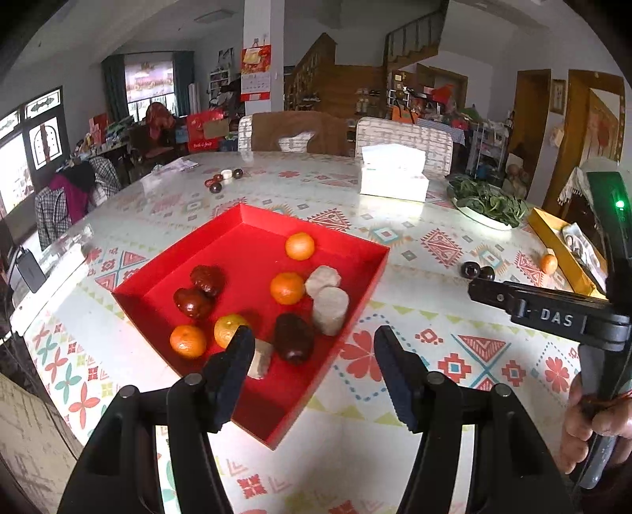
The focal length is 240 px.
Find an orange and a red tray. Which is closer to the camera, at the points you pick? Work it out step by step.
Orange: pixel (286, 286), depth ≈ 22.9 cm
Red tray: pixel (244, 241), depth ≈ 32.7 cm
Compare the depths: 22.9 < 32.7
Closer: orange
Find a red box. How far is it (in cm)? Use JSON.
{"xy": [198, 143], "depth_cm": 229.4}
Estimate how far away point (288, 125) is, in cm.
86.0
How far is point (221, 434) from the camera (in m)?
0.143
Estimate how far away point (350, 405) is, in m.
0.167
